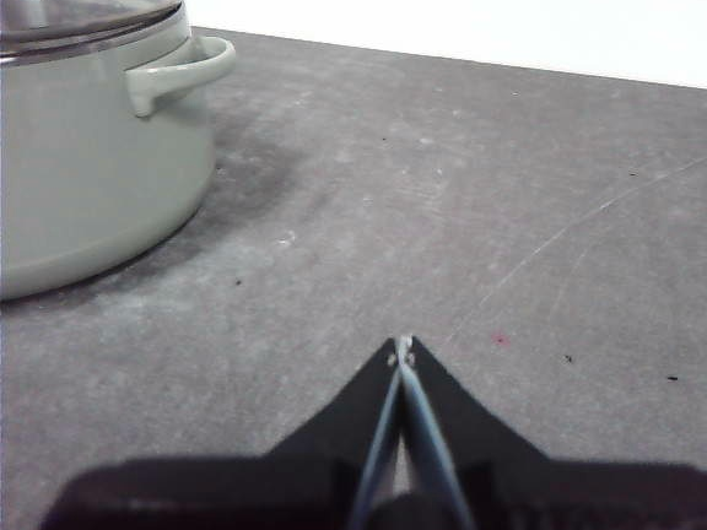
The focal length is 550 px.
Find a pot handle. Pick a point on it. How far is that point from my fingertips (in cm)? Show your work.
Where the fingertips would meet: at (402, 351), depth ≈ 13.4 cm
Pot handle: at (169, 74), depth ≈ 28.0 cm
Forward = object depth - fingertip depth = 28.0 - 13.4 = 14.6 cm
Right of the fingertips ≈ -11.7 cm
Down from the fingertips ≈ -11.2 cm
Distance = √(forward² + right² + down²) = √(14.6² + (-11.7)² + (-11.2)²) = 21.8 cm
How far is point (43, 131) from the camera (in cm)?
25.6
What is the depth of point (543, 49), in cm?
71.0
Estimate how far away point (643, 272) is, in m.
0.362
